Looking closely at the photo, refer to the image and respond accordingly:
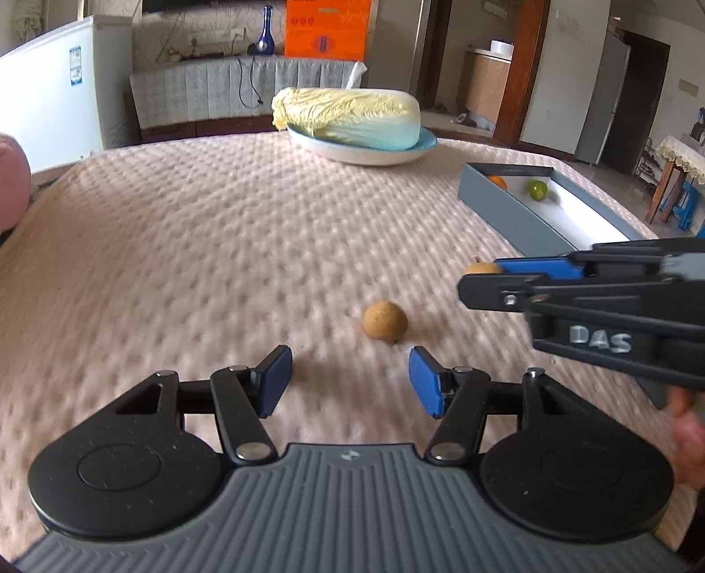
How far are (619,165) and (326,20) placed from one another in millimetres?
3755

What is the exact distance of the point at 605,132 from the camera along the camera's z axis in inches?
94.27

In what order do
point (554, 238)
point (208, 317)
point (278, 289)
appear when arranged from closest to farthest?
point (208, 317) → point (278, 289) → point (554, 238)

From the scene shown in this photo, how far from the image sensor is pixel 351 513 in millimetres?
44

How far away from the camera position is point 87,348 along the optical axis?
0.15 metres

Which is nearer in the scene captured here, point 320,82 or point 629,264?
point 629,264

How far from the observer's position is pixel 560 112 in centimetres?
218.6

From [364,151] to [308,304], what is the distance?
0.21 metres

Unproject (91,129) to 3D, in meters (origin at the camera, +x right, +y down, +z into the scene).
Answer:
(-1.235, -0.700, 1.081)

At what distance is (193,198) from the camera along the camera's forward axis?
28.6cm

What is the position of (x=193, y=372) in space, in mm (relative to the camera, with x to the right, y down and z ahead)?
(-82, 50, 153)

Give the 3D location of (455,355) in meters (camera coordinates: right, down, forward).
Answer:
(0.061, 0.046, 0.182)

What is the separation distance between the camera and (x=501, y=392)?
0.09m

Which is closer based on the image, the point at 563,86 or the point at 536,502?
the point at 536,502

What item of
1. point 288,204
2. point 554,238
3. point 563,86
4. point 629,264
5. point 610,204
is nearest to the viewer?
point 629,264

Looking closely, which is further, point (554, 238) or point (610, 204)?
point (610, 204)

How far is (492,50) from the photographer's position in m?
2.44

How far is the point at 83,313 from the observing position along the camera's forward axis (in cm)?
16.5

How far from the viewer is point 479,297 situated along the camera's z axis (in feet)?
0.53

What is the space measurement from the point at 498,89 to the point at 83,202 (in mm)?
3209

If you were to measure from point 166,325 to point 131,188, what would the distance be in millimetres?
216

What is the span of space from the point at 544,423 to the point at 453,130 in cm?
280.3

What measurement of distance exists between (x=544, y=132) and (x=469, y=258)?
113.05 inches
